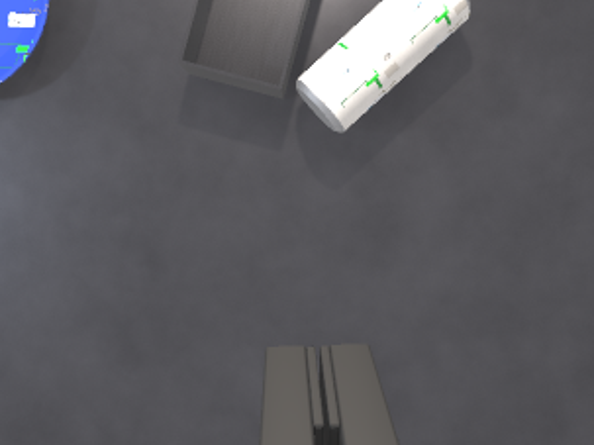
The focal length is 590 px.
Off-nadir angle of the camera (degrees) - 3 degrees
